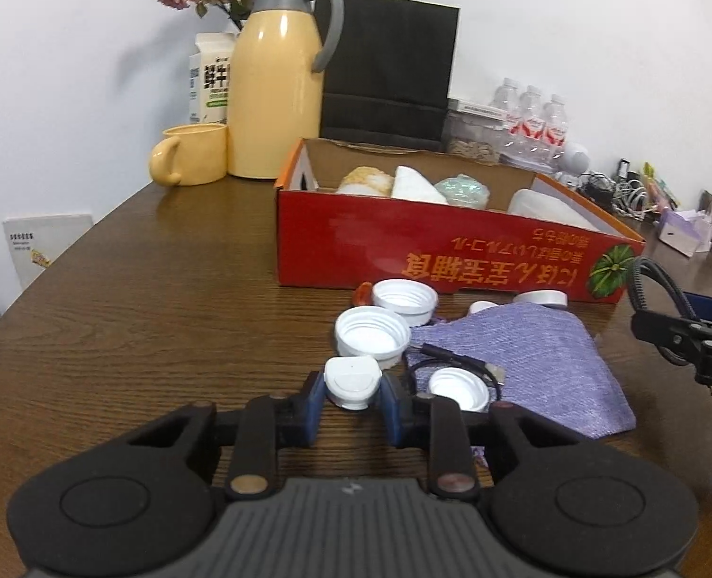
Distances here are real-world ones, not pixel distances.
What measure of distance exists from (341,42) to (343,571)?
65.4 centimetres

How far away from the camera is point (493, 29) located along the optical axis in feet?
1.83

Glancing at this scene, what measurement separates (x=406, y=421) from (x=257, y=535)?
6.3 cm

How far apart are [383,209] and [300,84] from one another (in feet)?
1.03

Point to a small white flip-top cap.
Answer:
(352,384)

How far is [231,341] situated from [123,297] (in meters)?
0.10

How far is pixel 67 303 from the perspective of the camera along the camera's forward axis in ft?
0.66

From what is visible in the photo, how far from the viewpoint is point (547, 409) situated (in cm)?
16.0

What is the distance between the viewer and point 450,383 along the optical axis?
163 millimetres

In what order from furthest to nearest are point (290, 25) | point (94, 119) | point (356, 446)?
point (94, 119) → point (290, 25) → point (356, 446)

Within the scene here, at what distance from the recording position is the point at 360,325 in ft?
0.64

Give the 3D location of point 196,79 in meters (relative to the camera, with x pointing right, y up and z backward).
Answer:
(-0.252, 0.335, -0.450)

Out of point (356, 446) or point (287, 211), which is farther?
point (287, 211)

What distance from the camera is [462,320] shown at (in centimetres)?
21.2

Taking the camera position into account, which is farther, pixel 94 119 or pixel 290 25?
pixel 94 119

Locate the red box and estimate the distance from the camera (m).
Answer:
(403,257), 0.237 m

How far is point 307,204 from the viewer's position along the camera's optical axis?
211 millimetres

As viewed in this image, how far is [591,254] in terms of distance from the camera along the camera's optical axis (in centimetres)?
24.7

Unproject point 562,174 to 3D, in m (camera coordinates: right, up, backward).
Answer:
(0.485, 0.271, -0.701)
